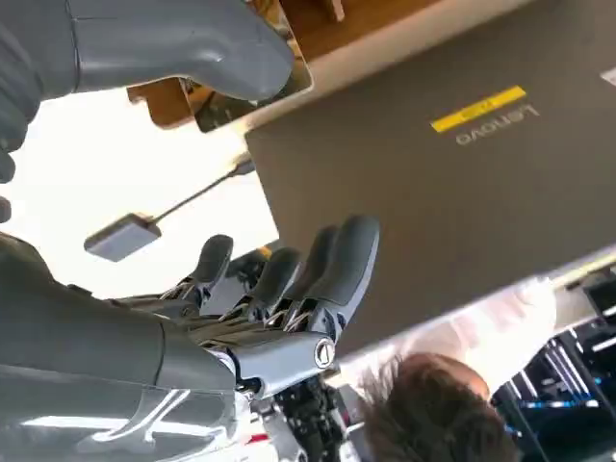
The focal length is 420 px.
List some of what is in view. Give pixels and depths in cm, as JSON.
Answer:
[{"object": "sensor", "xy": [123, 237], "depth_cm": 45.0}]

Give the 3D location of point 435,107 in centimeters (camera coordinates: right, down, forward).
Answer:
(10.1, -9.9, 33.6)

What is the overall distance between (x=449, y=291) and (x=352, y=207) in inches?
3.48

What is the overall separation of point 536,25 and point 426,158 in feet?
0.598

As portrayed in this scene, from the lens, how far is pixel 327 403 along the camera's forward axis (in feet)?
6.130

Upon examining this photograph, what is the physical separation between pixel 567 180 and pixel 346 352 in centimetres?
17.4

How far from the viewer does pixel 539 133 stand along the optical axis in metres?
0.292

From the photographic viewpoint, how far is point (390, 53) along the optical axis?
14.74 inches

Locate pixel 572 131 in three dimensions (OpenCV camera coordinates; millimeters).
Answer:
(178, -67, 285)

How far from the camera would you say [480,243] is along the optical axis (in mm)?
251

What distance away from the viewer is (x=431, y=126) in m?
0.323

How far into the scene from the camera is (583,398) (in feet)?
15.815

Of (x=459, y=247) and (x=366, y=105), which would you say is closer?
(x=459, y=247)

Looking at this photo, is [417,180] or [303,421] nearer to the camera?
[417,180]

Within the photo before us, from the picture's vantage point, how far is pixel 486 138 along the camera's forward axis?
11.88 inches

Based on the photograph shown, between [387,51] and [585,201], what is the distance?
0.685 feet

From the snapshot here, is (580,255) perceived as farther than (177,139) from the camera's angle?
No

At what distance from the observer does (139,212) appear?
449mm
